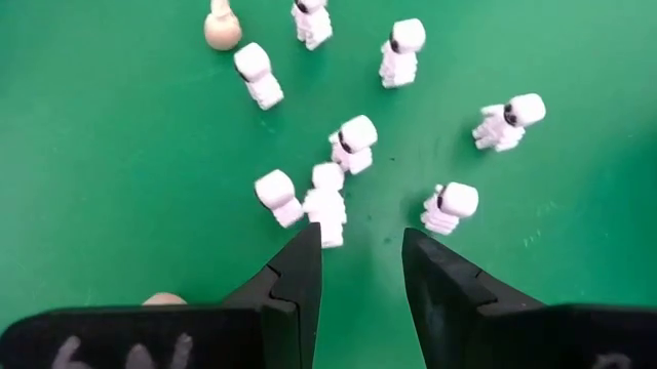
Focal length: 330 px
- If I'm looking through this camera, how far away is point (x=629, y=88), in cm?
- 17.4 centimetres
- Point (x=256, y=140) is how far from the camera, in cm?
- 15.1 centimetres
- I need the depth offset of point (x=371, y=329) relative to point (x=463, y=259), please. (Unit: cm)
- 5.5 centimetres
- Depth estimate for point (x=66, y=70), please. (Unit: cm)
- 15.1 centimetres
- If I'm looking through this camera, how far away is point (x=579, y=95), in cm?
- 17.1 centimetres
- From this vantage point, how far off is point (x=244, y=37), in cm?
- 16.4 centimetres
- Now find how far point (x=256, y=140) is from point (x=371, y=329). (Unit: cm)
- 9.5 centimetres
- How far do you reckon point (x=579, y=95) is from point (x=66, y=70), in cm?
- 25.0 centimetres
